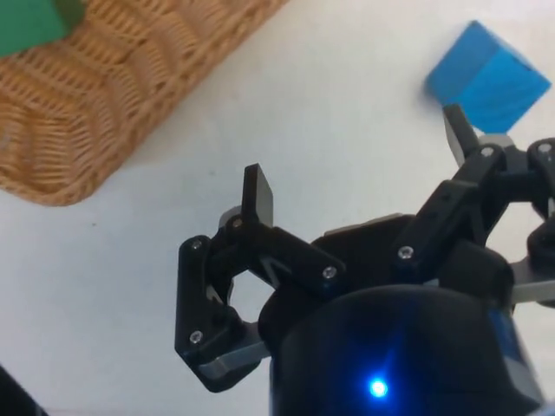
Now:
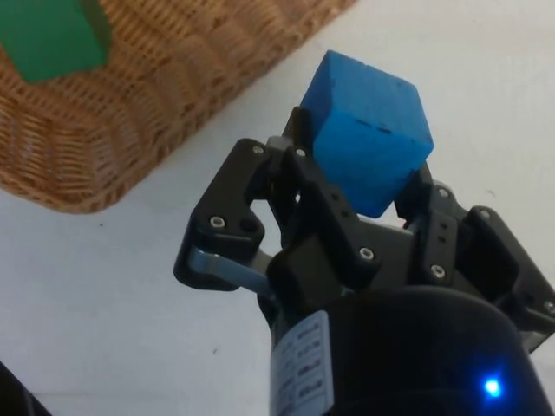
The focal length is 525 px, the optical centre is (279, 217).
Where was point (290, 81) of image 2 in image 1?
[282, 65]
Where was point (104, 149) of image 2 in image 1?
[83, 138]
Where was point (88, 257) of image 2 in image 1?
[84, 260]
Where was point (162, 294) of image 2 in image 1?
[164, 302]
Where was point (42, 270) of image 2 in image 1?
[39, 274]
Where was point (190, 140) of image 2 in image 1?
[179, 132]
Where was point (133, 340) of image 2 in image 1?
[137, 352]
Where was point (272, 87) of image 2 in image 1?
[263, 72]
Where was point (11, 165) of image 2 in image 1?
out of view
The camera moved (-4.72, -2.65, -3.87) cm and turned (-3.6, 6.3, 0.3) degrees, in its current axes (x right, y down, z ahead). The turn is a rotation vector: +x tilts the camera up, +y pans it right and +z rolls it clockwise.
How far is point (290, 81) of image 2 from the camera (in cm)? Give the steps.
Match in image 1: (282, 65)
Lens distortion: small
Without the rotation = (282, 65) rotated by (3.6, -6.3, -0.3) degrees = (223, 28)
Disparity in x = 223 - 290 = -67 px
Pixels from centre = 223 - 279 = -56 px
Depth = (focal length · move right - pixels from centre · move ahead) / disparity = (525 · (-4.72) - (-56) · (-3.87)) / (-67) = (-2478 - 216.72) / (-67) = -2694.72 / (-67) = 40.2 cm
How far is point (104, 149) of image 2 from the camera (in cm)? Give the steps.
Match in image 1: (83, 138)
Lens distortion: small
Without the rotation = (83, 138) rotated by (3.6, -6.3, -0.3) degrees = (11, 100)
Disparity in x = 11 - 104 = -93 px
Pixels from centre = 11 - 279 = -268 px
Depth = (focal length · move right - pixels from centre · move ahead) / disparity = (525 · (-4.72) - (-268) · (-3.87)) / (-93) = (-2478 - 1037.16) / (-93) = -3515.16 / (-93) = 37.8 cm
